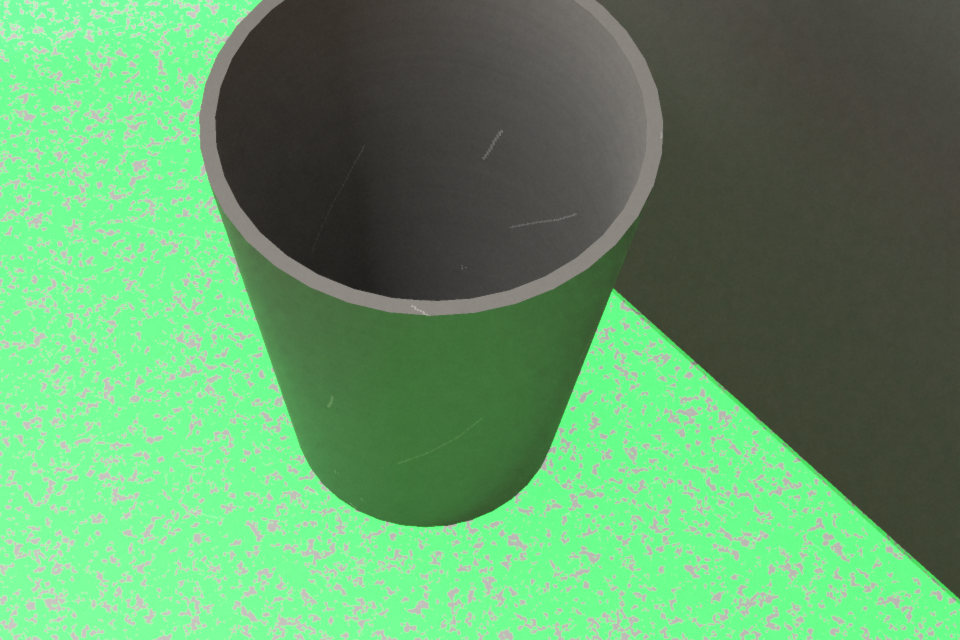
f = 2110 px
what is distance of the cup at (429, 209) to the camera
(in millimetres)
Roughly 475 millimetres from the viewpoint.

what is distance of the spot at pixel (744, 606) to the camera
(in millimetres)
Roughly 465 millimetres from the viewpoint.

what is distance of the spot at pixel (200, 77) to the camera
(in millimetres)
Roughly 538 millimetres from the viewpoint.

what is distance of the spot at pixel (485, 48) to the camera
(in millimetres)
Roughly 434 millimetres from the viewpoint.

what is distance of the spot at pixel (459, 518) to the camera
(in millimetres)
Roughly 471 millimetres from the viewpoint.

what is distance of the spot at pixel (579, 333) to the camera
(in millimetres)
Roughly 410 millimetres from the viewpoint.

